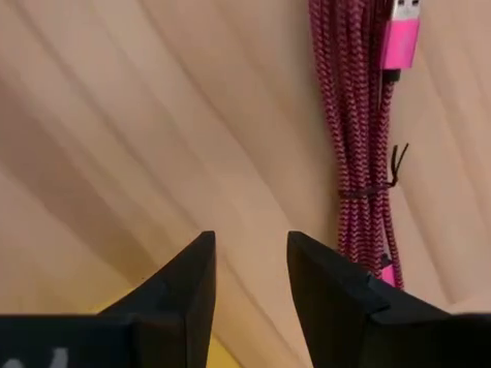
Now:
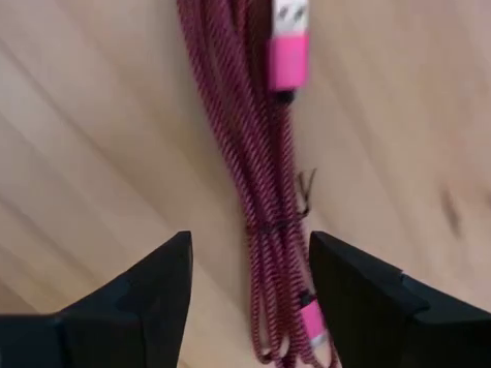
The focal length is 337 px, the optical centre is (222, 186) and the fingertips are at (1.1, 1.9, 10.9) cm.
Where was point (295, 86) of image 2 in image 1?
[401, 67]
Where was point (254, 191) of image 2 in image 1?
[351, 160]
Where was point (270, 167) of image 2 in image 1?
[371, 138]
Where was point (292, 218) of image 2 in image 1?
[381, 186]
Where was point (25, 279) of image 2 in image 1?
[144, 226]
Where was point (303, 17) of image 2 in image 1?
[417, 6]
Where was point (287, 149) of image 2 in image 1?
[385, 124]
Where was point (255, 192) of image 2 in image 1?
[352, 161]
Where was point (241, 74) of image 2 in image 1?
[356, 55]
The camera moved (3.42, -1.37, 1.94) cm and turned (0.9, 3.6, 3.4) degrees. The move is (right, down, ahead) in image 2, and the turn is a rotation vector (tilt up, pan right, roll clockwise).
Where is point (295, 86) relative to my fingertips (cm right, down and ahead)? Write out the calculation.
Same point in image 1: (401, 67)
Lens distortion: small
Without the rotation = (401, 67) rotated by (-0.9, -3.6, -3.4) degrees = (367, 67)
Shift in x = 367 - 295 = 72 px
Pixels from centre = 367 - 222 = 145 px
Depth = (focal length · move right - pixels from centre · move ahead) / shift = (337 · 3.42 - 145 · 1.94) / 72 = (1152.54 - 281.3) / 72 = 871.24 / 72 = 12.1 cm
Right of the camera = (x - centre x) · depth / focal length = (295 - 222) · 12.1 / 337 = 2.6 cm
Down from the camera = (y - centre y) · depth / focal length = (86 - 186) · 12.1 / 337 = -3.6 cm
Offset = (right, down, depth) - fingertips = (2.6, -3.6, 12.1) - (1.1, 1.9, 10.9) = (1.5, -5.5, 1.2) cm
If I closed now, would that point be between the fingertips? no
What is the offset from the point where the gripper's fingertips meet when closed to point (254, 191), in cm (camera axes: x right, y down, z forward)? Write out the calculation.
Same point in image 1: (351, 160)
Lens distortion: small
Without the rotation = (351, 160) rotated by (-0.9, -3.6, -3.4) degrees = (326, 159)
Shift in x = 326 - 254 = 72 px
Pixels from centre = 326 - 222 = 104 px
Depth = (focal length · move right - pixels from centre · move ahead) / shift = (337 · 3.42 - 104 · 1.94) / 72 = (1152.54 - 201.76) / 72 = 950.78 / 72 = 13.2 cm
Right of the camera = (x - centre x) · depth / focal length = (254 - 222) · 13.2 / 337 = 1.3 cm
Down from the camera = (y - centre y) · depth / focal length = (191 - 186) · 13.2 / 337 = 0.2 cm
Offset = (right, down, depth) - fingertips = (1.3, 0.2, 13.2) - (1.1, 1.9, 10.9) = (0.2, -1.7, 2.3) cm
If I closed now, would that point be between the fingertips? no
